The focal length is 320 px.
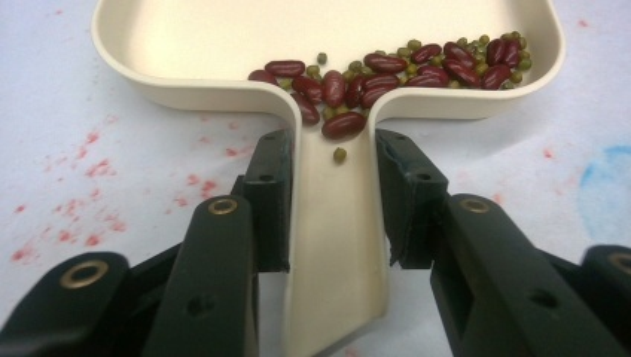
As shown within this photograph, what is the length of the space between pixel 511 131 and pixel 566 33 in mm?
61

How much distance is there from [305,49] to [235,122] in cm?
4.2

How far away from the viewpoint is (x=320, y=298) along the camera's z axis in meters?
0.094

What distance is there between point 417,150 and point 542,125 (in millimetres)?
77

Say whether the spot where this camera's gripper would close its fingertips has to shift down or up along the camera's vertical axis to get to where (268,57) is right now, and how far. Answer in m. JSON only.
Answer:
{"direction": "up", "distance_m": 0.045}

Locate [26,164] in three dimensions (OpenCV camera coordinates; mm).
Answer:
(-112, -6, 124)

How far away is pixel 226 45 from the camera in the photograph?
0.432 ft

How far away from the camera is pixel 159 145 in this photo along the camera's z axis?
4.96 inches

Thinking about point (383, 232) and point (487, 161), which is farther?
point (487, 161)

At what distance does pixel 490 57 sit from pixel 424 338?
0.351ft

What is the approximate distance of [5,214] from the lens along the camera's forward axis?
118 mm

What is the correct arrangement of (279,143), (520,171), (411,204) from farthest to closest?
(520,171) → (279,143) → (411,204)

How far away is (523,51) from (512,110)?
23 mm

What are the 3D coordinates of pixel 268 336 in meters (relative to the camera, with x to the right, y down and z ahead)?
(-0.014, 0.048, 0.098)

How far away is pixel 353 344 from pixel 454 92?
3.40 inches

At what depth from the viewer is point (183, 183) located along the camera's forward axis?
0.121m

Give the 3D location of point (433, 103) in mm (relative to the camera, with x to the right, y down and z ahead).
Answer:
(41, -26, 111)

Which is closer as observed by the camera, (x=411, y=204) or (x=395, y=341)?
(x=411, y=204)

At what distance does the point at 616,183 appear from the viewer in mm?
121

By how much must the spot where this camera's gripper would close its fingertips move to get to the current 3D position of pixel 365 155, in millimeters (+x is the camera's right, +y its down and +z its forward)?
(12, -3, 1)

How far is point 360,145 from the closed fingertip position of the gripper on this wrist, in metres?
0.014

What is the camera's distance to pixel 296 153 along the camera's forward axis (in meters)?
0.101

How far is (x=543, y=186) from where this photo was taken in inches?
4.77

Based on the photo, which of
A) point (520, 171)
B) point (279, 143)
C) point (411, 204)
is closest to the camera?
point (411, 204)

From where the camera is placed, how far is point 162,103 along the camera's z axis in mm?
119

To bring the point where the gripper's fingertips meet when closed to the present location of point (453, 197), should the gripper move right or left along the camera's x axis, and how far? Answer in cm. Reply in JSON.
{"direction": "right", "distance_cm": 2.7}

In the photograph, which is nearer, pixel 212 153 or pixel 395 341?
pixel 395 341
